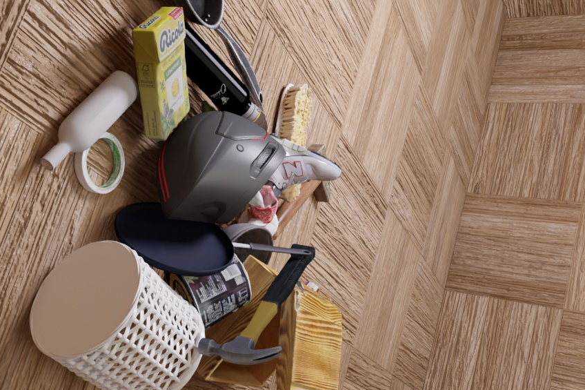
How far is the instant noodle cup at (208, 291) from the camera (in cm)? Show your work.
Edges: (183, 298), (241, 262)
True size across the view ≈ 11.8 cm
Size in pixels = √((241 − 183)² + (298 − 262)²) = 68 px
Focal length ≈ 630 px
Distance = focal length × true size / size in pixels = 630 × 11.8 / 68 = 109.3 cm
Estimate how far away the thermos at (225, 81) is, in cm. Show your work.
Edges: (185, 46), (265, 127)
True size across the view ≈ 19.9 cm
Size in pixels = √((265 − 185)² + (127 − 46)²) = 114 px
Distance = focal length × true size / size in pixels = 630 × 19.9 / 114 = 110.0 cm
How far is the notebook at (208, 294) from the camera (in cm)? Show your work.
Edges: (184, 297), (240, 263)
True size across the view ≈ 13.2 cm
Size in pixels = √((240 − 184)² + (297 − 263)²) = 66 px
Distance = focal length × true size / size in pixels = 630 × 13.2 / 66 = 126.0 cm
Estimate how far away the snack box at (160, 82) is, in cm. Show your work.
Edges: (155, 11), (168, 136)
True size across the view ≈ 19.6 cm
Size in pixels = √((168 − 155)² + (136 − 11)²) = 126 px
Distance = focal length × true size / size in pixels = 630 × 19.6 / 126 = 98.0 cm
